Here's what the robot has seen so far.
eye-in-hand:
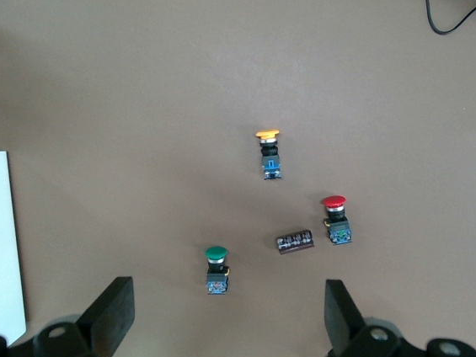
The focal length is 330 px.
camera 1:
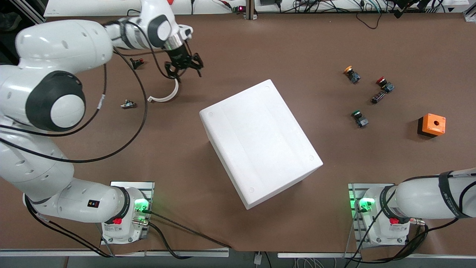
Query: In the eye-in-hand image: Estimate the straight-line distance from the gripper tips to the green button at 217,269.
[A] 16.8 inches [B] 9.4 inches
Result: A
